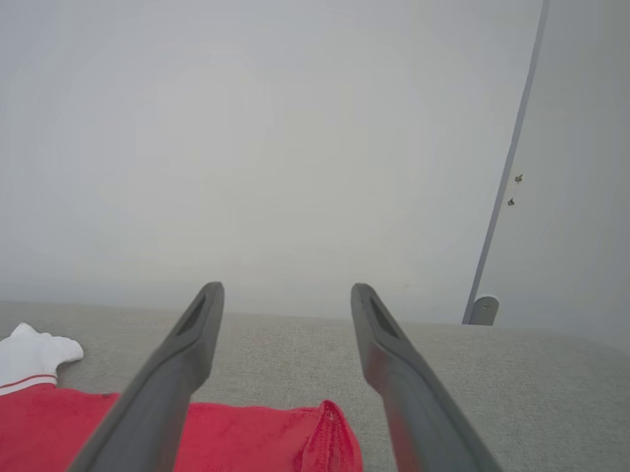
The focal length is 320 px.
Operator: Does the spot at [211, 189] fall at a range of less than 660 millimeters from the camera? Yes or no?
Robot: Yes.
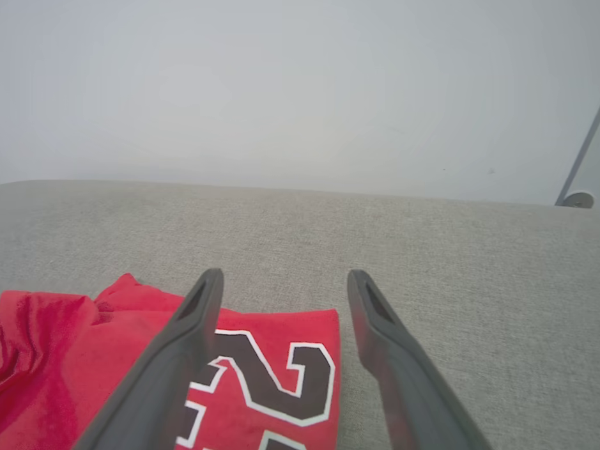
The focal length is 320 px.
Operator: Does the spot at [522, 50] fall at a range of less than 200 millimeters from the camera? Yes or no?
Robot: No.
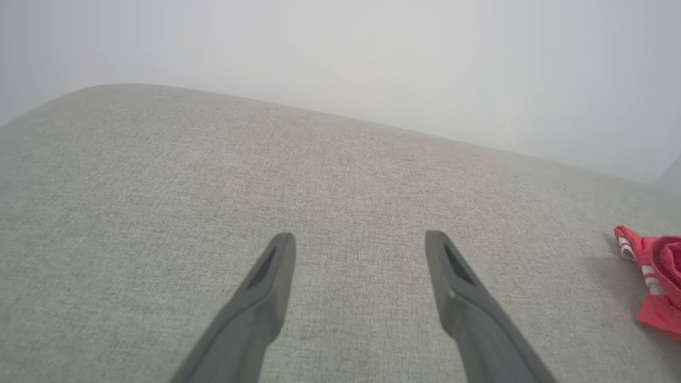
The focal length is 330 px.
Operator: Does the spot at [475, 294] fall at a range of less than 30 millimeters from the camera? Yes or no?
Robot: No.
